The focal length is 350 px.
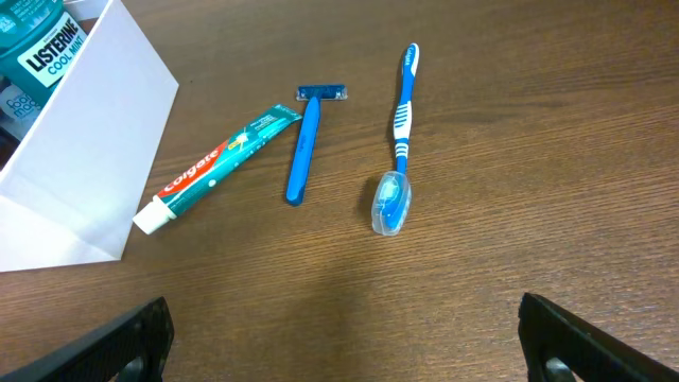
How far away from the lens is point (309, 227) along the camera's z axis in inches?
9.06

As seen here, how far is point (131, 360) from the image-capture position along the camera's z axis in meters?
0.078

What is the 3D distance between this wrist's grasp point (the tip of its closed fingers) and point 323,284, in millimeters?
114

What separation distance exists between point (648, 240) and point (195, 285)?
26.7 cm

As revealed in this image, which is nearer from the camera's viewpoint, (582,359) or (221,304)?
(582,359)

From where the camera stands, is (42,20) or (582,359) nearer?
(582,359)

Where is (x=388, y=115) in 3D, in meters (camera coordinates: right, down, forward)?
(0.042, -0.059, 0.273)

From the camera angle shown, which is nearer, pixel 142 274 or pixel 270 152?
pixel 142 274

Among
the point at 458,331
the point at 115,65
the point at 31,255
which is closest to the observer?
the point at 458,331

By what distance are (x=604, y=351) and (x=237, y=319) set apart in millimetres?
183

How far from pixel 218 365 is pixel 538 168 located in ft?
0.756

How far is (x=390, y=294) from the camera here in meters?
0.196

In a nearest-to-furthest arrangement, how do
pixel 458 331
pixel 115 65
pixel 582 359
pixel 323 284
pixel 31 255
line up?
pixel 582 359
pixel 458 331
pixel 323 284
pixel 31 255
pixel 115 65

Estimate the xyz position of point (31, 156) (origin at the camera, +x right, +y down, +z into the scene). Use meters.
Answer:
(-0.167, -0.018, 0.186)

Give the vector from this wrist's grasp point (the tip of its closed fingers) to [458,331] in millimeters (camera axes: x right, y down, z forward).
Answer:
(64, 40, 85)

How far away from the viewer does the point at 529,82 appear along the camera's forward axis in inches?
10.46

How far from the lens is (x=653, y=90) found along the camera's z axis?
241 mm

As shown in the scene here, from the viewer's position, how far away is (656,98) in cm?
23.8

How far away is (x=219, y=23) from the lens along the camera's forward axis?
1.317 feet

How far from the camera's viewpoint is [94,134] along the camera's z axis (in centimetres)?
23.1

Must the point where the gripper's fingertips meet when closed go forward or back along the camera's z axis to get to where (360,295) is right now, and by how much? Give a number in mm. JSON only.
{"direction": "forward", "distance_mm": 104}

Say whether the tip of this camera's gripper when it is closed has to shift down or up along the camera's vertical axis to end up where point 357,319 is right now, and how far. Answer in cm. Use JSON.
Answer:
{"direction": "down", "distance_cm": 3.8}

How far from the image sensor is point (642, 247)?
0.186 meters

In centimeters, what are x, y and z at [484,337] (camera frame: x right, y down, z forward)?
(7.6, 7.6, 17.6)

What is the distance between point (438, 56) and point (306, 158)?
0.155m

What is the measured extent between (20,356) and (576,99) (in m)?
0.414

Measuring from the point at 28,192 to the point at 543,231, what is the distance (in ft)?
0.948
